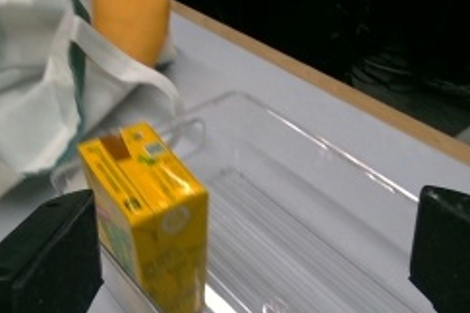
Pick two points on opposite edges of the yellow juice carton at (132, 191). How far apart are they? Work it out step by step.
True size ≈ 9.7 cm
Opposite edges: (89, 142), (206, 276)
Size in the image = √((206 - 89)² + (276 - 142)²) = 178 px
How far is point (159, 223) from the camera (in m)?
0.190
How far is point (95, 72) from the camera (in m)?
0.390
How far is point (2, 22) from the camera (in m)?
0.414
